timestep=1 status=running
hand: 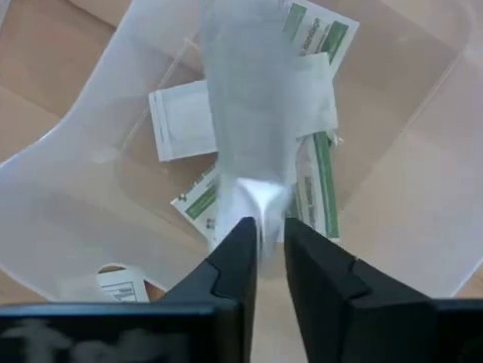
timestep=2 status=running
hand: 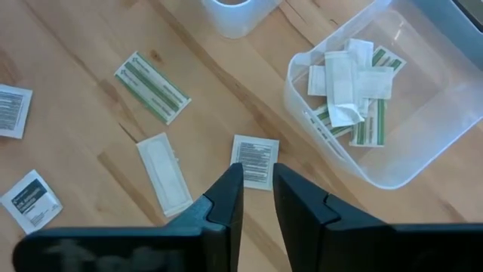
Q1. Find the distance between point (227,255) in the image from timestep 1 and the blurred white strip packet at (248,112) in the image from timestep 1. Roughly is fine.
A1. 8 cm.

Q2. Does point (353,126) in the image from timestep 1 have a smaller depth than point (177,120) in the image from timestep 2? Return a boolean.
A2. True

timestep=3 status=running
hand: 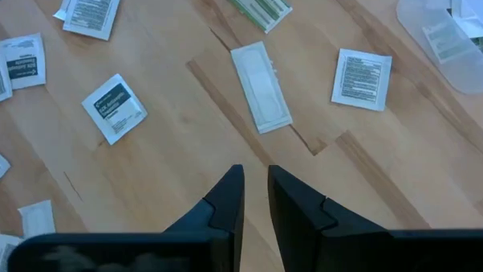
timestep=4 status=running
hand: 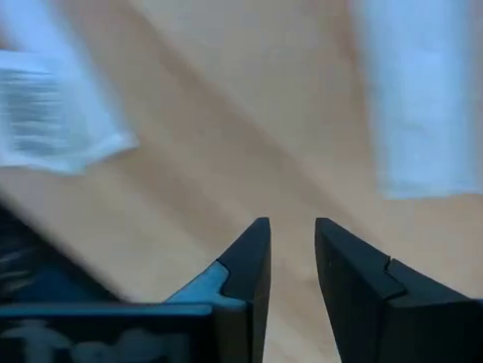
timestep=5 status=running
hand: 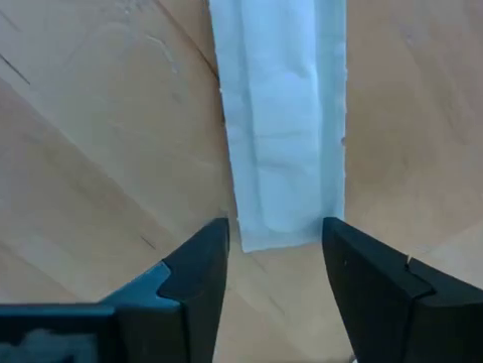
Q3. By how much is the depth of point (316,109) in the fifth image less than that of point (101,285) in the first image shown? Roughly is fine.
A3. 10 cm.

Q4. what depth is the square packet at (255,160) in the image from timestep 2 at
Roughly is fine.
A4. 28 cm.

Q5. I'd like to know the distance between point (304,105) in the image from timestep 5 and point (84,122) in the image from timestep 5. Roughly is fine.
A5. 6 cm.

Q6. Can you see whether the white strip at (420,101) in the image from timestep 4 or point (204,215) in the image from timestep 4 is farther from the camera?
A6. Point (204,215) in the image from timestep 4.

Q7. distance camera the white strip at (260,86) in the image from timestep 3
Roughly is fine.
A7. 26 cm.

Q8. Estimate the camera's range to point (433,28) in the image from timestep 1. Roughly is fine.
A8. 16 cm.

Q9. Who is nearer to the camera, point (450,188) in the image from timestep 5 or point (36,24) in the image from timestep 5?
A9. Point (36,24) in the image from timestep 5.

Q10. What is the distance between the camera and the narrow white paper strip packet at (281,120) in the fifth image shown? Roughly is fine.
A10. 9 cm.

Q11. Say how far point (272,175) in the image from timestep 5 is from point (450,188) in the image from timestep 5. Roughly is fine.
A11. 6 cm.

